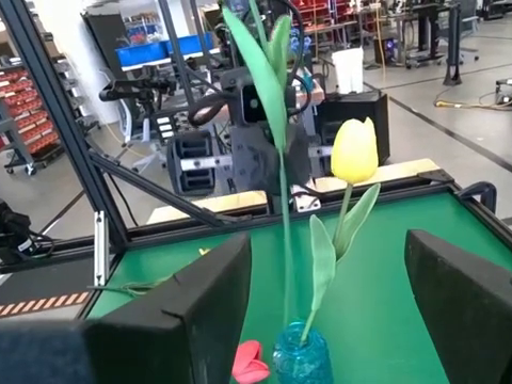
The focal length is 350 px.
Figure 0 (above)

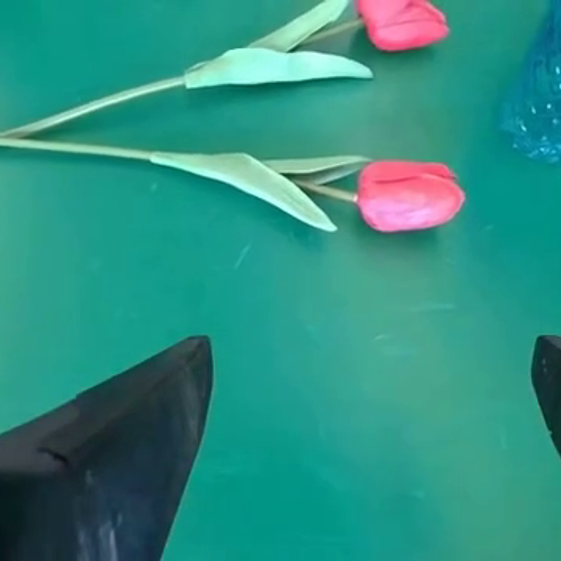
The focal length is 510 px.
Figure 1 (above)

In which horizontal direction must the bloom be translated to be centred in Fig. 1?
left
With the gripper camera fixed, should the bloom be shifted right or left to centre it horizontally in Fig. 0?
left
